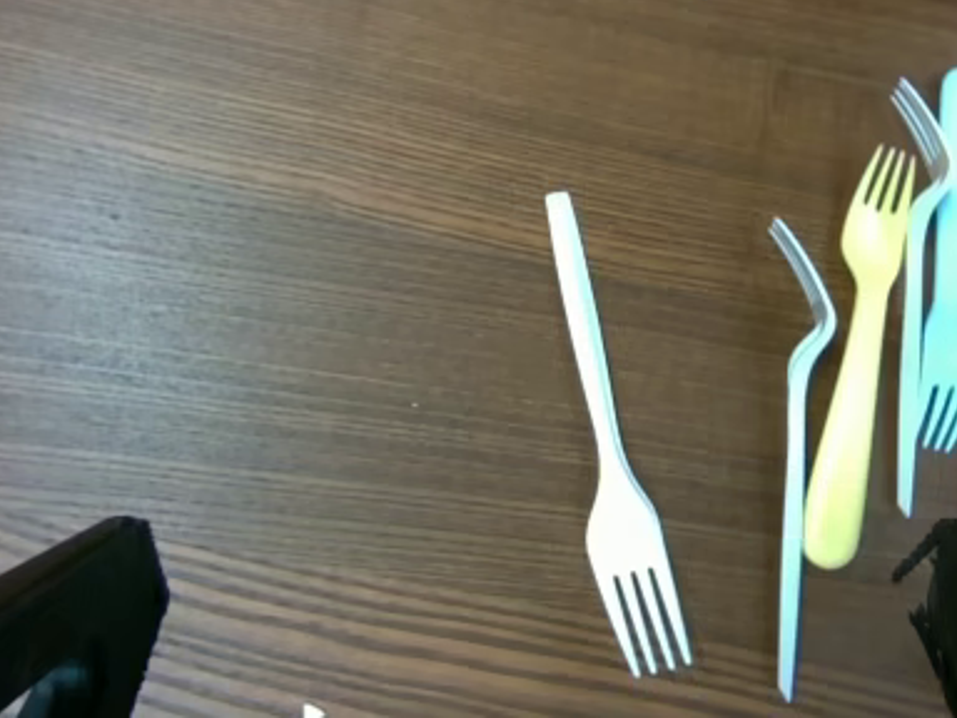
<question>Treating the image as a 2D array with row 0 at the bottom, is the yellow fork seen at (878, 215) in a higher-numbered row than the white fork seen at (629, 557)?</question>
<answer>yes</answer>
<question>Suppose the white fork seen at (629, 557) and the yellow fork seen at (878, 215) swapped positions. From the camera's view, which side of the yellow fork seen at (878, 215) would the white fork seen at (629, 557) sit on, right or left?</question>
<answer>right</answer>
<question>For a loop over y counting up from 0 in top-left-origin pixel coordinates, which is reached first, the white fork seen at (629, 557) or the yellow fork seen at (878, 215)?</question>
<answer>the yellow fork</answer>
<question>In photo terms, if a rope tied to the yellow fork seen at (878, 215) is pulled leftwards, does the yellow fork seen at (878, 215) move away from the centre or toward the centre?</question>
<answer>toward the centre</answer>
